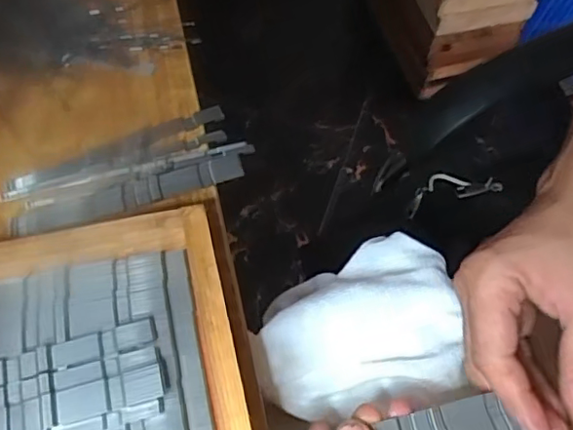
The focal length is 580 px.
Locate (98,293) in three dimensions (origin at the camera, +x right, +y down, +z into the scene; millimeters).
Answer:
(-98, 40, 293)

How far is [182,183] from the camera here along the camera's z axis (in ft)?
1.118

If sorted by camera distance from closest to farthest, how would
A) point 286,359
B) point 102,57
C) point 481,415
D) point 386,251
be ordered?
point 481,415, point 286,359, point 102,57, point 386,251

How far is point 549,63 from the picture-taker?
22.92 inches

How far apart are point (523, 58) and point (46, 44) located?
0.462 m

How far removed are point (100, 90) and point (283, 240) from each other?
80.2cm

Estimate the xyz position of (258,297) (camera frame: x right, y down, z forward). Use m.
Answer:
(-0.055, 0.157, 1.100)

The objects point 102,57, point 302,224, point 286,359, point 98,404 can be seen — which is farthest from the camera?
point 302,224

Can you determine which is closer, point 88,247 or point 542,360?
point 88,247

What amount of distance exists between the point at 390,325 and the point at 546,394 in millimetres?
92

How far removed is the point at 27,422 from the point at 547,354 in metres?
0.284

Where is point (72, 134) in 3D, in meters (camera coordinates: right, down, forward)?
(-0.136, -0.051, 0.355)

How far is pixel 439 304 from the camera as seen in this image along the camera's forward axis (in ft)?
1.259

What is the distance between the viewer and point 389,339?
367 millimetres

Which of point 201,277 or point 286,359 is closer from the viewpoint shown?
point 201,277

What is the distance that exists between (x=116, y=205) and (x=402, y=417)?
195mm

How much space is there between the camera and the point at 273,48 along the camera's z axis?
4.946ft

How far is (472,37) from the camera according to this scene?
47.72 inches

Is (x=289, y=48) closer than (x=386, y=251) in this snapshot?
No

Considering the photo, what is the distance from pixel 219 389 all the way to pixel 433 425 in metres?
0.117

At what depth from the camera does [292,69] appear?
61.17 inches

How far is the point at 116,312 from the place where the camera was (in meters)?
0.288

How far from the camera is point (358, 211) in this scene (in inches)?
46.46
